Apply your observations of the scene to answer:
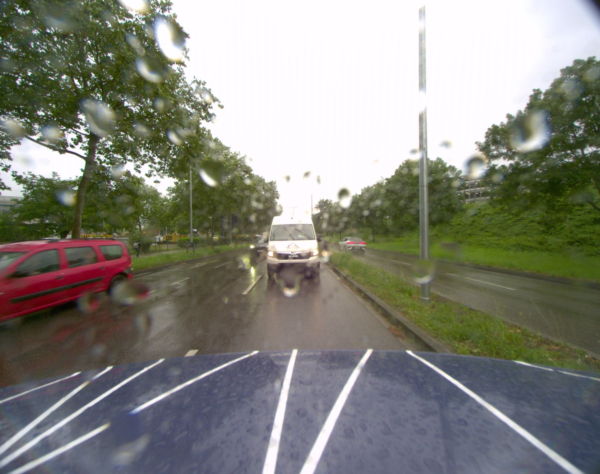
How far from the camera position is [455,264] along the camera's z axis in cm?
1356

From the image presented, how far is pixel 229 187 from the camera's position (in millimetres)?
23558

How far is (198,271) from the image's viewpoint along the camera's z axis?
11.4m

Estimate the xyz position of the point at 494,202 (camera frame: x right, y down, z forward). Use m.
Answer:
(10.66, -1.90, 12.43)

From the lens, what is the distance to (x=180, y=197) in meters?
21.7

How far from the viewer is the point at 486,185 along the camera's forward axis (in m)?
12.7

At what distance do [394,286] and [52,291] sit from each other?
303 inches

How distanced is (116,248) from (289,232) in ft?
20.1

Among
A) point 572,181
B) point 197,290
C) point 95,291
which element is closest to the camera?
point 95,291

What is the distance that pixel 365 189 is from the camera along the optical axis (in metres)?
38.9

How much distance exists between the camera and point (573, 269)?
919cm

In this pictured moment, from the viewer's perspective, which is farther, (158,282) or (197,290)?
(158,282)

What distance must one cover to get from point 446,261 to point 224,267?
14.0 m

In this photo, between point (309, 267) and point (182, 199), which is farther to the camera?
point (182, 199)

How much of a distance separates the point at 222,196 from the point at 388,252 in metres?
18.3

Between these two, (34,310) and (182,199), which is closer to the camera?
(34,310)

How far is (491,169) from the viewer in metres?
12.4

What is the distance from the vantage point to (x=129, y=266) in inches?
263

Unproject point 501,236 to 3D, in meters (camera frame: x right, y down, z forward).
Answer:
(18.65, -0.08, 21.01)

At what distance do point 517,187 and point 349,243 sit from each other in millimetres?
10886

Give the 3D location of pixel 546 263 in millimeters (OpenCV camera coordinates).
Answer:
(11995, 1305, 11100)

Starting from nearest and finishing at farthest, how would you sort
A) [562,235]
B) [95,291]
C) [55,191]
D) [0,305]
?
[0,305] → [95,291] → [562,235] → [55,191]

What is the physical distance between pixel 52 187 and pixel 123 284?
25.4 m
